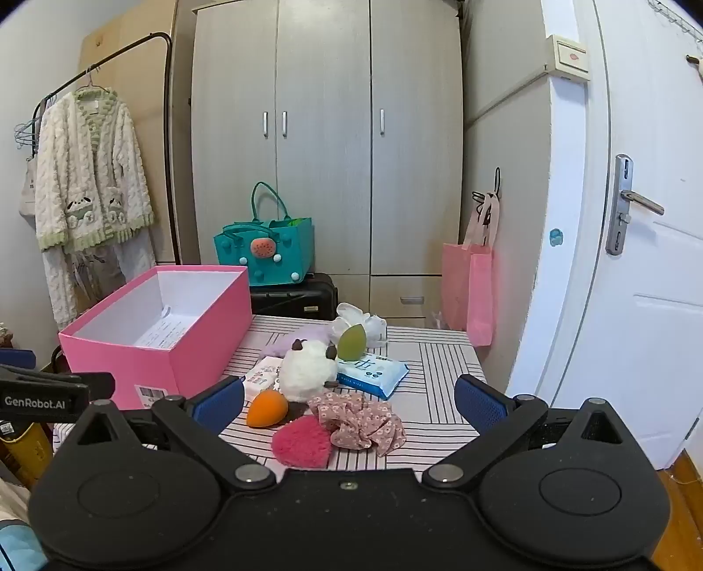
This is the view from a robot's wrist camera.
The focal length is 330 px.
<question>Verify: width of the white panda plush > 100 millimeters? Return a boolean.</question>
<answer>False</answer>
<question>Give me the range from the camera to the white panda plush.</question>
<answer>379 millimeters.</answer>
<question>Estimate the camera's range to the black case.</question>
<answer>1103 millimeters.</answer>
